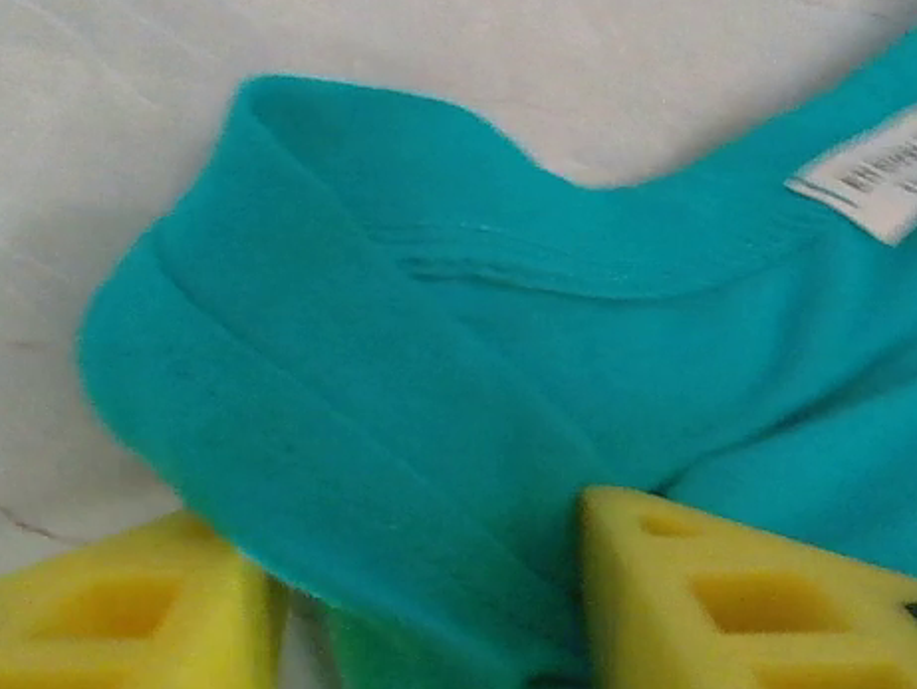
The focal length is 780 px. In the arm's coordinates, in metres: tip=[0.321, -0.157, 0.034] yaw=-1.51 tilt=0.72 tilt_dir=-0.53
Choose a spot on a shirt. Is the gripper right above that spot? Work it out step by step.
Shirt: at (457, 352)
Where the gripper would land: (431, 530)
Error right in the picture ≈ 0.001 m
Error up in the picture ≈ 0.021 m
Picture right, in the arm's axes = (cos(yaw), sin(yaw)) = (cos(-1.51), sin(-1.51)) = (0.061, -0.998)
Picture up, in the arm's axes = (-sin(yaw), cos(yaw)) = (0.998, 0.061)
Move = error right × picture right + error up × picture up = 0.001 × (0.061, -0.998) + 0.021 × (0.998, 0.061) = (0.021, 0.000) m
Target = tip + move = (0.321, -0.157) + (0.021, 0.000) = (0.342, -0.157) m
Length of the move = √(0.021² + 0.000²) = 0.021 m
Lined up (within 0.02 m)? 0.021 ≥ 0.02, so no
